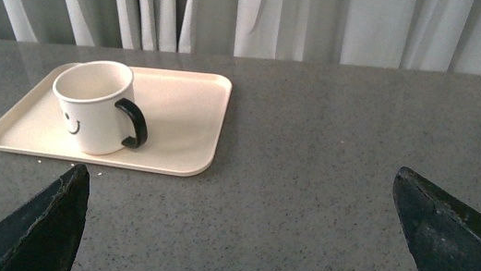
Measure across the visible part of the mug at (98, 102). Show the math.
Physical span ≈ 12.1 cm
Edge pixels: (88, 63), (111, 152)
Span in pixels = √((111 − 88)² + (152 − 63)²) = 92 px
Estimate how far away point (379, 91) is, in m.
0.592
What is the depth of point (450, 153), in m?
0.463
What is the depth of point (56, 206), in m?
0.080
